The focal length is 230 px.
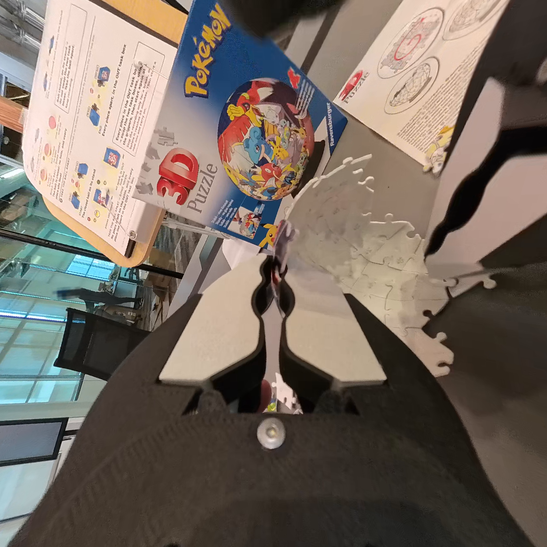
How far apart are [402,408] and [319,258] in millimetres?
137

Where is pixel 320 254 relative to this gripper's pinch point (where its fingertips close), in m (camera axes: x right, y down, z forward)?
(0.038, -0.005, 0.043)

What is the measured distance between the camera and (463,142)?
0.338 ft

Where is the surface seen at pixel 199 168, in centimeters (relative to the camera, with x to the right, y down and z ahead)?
(-7.7, -10.8, 23.7)

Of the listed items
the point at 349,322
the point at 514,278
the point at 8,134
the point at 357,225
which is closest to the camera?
the point at 349,322

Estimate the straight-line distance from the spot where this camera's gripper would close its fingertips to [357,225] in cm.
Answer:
8.1

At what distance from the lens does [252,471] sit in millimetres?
44

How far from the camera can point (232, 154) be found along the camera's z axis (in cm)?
24.6

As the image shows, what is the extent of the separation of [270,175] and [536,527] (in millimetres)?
314

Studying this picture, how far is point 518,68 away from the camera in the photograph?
0.243 feet

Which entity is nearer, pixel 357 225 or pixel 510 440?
pixel 510 440

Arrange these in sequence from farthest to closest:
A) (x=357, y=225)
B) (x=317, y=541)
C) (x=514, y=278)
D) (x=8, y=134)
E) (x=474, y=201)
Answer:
1. (x=8, y=134)
2. (x=357, y=225)
3. (x=514, y=278)
4. (x=474, y=201)
5. (x=317, y=541)

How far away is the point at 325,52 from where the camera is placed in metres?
0.38

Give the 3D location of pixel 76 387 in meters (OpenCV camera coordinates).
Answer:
(-3.705, 2.151, 4.316)

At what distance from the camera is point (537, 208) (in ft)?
0.22

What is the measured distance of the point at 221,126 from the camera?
23.1cm

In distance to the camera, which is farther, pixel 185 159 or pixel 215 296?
pixel 185 159

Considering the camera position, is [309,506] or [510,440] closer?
[309,506]

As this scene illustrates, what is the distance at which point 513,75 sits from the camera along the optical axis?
0.08 metres

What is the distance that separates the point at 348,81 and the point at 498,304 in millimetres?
330

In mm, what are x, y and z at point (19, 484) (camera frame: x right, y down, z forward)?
(-3595, 2993, 3252)

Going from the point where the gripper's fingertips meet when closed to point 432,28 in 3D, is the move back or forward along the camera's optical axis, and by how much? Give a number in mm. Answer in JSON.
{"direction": "forward", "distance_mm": 81}

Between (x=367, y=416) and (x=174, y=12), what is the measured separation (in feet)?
1.40

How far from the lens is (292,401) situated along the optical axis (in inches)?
9.51

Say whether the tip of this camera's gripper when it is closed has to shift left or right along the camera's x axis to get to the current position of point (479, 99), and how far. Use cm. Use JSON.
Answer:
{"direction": "right", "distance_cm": 8.3}

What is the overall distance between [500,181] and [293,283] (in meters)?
0.08

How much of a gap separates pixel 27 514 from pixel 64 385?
1.76 metres
